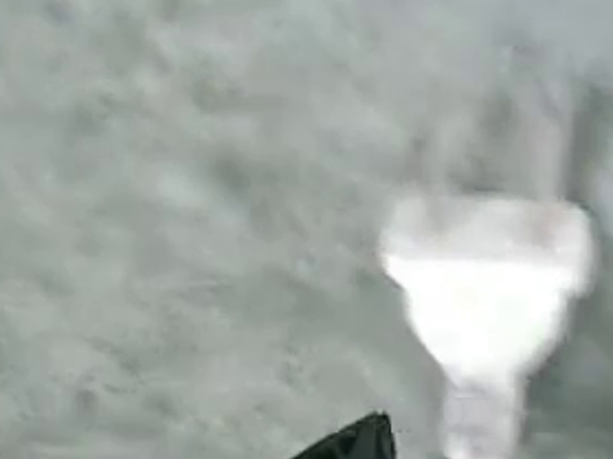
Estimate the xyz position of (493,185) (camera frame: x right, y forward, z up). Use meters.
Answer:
(0.023, 0.124, 0.006)

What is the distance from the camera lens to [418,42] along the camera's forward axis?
11.8 centimetres

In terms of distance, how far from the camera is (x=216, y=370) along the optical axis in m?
0.146

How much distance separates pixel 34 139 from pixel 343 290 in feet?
0.143

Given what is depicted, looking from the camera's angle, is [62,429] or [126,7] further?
[62,429]

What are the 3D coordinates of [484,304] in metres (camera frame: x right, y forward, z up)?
(0.020, 0.112, -0.008)

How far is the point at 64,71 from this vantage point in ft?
0.428

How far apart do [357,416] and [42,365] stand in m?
0.046

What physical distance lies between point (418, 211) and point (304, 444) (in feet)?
0.153

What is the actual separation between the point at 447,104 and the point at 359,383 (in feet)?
0.143

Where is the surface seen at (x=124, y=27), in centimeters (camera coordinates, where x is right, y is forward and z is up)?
(-2.1, 12.6, 2.4)

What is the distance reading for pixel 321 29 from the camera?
121 mm

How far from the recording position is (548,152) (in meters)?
0.120

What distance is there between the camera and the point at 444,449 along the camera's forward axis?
5.63 inches

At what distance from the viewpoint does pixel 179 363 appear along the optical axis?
0.481 feet

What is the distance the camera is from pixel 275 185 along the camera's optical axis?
131mm

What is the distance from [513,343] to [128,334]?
0.059 m

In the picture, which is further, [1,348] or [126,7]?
[1,348]

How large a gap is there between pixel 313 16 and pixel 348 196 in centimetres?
2.3

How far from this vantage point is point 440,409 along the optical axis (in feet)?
0.460
